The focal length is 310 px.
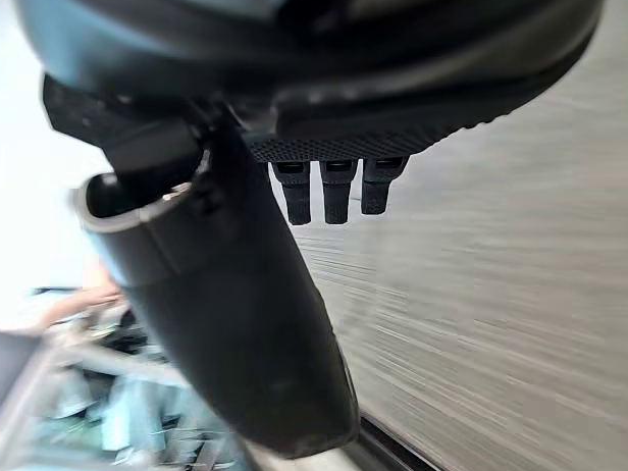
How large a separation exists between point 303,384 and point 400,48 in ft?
0.23

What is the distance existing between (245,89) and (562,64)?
54mm

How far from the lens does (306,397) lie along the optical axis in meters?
0.07

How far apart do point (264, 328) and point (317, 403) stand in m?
0.03

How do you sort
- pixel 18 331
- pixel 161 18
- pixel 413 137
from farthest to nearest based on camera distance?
pixel 18 331 → pixel 413 137 → pixel 161 18

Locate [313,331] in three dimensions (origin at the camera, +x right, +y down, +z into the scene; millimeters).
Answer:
(0, 22, 69)

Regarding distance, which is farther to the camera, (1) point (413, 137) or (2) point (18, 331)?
(2) point (18, 331)

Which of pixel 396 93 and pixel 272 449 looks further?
pixel 272 449

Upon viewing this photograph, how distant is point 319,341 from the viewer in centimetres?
7.1

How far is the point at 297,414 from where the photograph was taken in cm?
7.5

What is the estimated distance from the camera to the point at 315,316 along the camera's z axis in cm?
7.0

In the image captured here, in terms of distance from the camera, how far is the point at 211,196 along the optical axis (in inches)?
2.07

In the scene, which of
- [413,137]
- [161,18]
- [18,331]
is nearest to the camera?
[161,18]

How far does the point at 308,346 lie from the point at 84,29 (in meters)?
0.07

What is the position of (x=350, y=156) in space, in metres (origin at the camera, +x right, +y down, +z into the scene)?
(0.009, -0.021, 0.081)

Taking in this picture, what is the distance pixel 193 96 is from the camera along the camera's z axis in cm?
5.1

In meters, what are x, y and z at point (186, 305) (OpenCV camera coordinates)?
(-0.023, 0.013, 0.056)

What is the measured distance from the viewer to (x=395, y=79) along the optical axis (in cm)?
5.0

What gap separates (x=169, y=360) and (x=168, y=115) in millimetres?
48

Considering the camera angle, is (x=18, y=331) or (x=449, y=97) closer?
(x=449, y=97)

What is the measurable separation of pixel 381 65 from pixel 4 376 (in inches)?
46.14

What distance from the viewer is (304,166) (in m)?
0.12

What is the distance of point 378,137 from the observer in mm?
66
